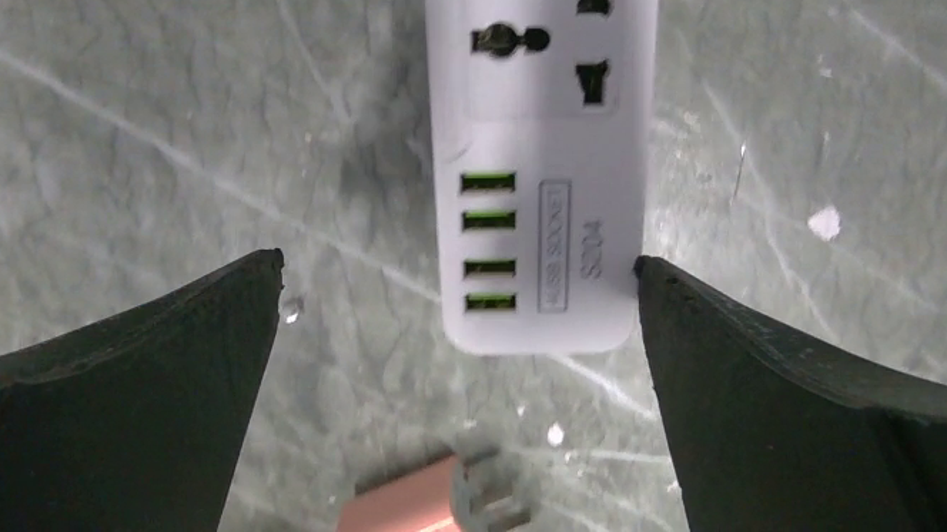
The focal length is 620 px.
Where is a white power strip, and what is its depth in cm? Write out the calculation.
Location: (544, 90)
Edge pixels: (431, 101), (651, 101)
Apparent size = 651 - 431 = 220 px
Physical size ~ 4.7 cm
Depth = focal length * physical size / apparent size = 620 * 4.7 / 220 = 13.2 cm
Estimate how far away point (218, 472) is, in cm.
11.5
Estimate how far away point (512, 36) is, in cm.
12.8
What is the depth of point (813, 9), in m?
0.157
